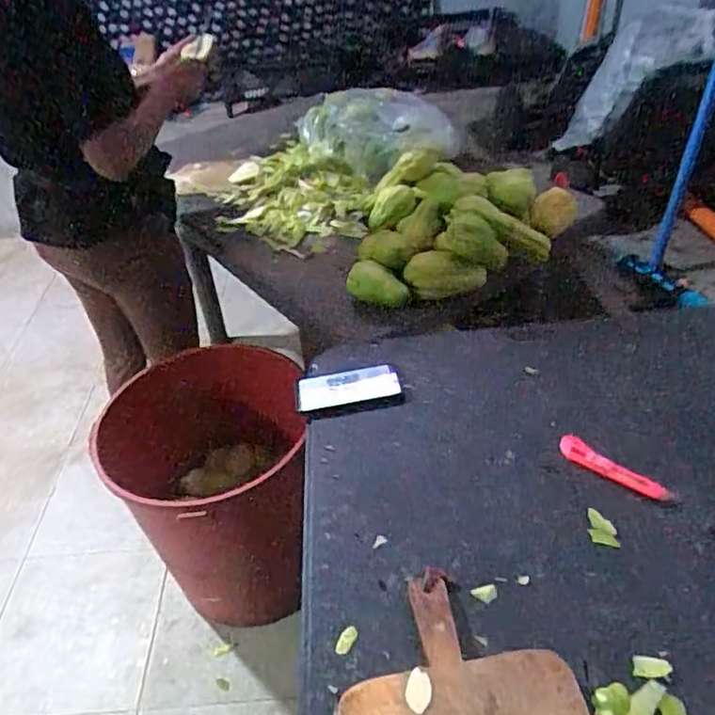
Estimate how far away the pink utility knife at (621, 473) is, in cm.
79.3
